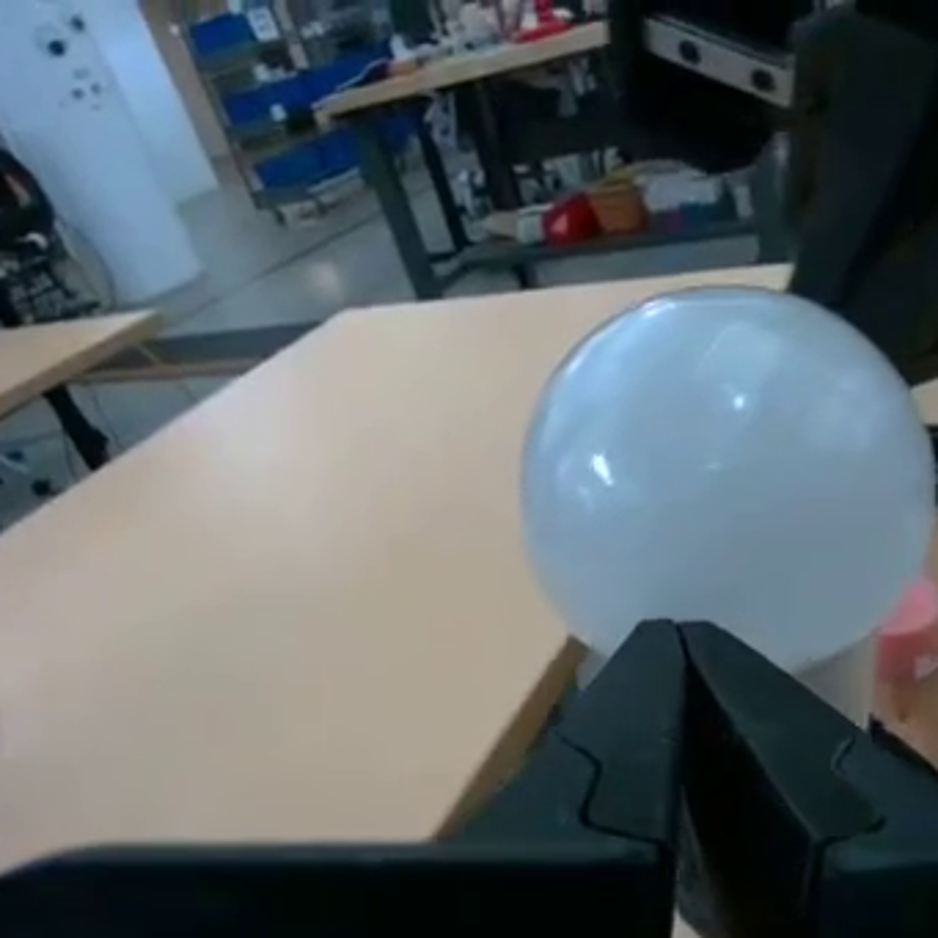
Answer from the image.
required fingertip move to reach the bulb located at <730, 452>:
1 centimeter to the right, then 2 centimeters up, then 2 centimeters forward
